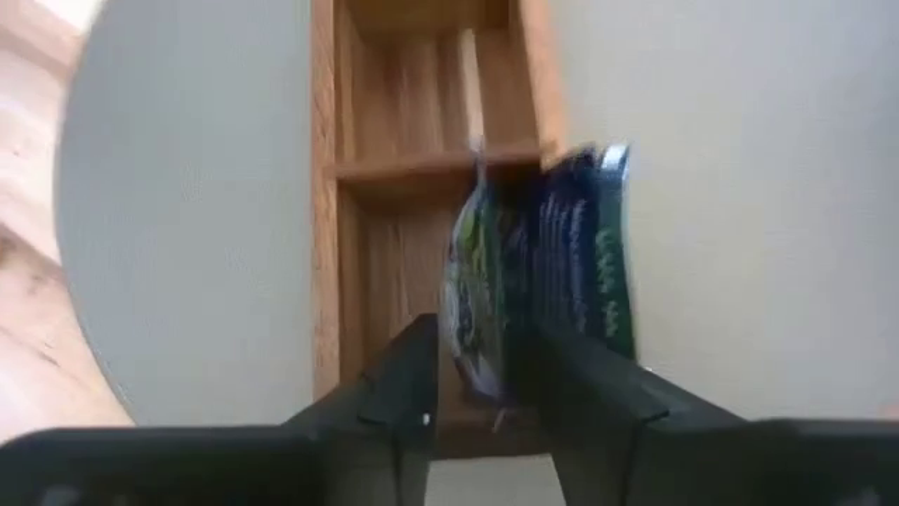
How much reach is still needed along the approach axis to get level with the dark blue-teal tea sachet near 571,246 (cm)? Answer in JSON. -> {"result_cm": 0.5}
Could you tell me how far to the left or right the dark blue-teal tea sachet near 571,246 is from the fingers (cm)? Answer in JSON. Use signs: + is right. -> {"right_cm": 1.9}
